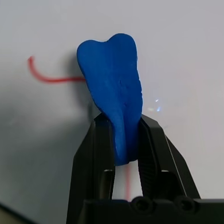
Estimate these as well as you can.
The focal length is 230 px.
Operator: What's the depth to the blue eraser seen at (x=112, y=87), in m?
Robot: 0.116
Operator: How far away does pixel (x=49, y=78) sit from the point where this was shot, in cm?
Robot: 15.8
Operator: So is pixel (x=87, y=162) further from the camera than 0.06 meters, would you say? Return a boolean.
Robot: true
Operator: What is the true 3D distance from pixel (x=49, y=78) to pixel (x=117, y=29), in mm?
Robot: 57
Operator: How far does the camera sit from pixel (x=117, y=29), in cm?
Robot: 14.7
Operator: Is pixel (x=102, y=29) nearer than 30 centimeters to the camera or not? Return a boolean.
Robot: true
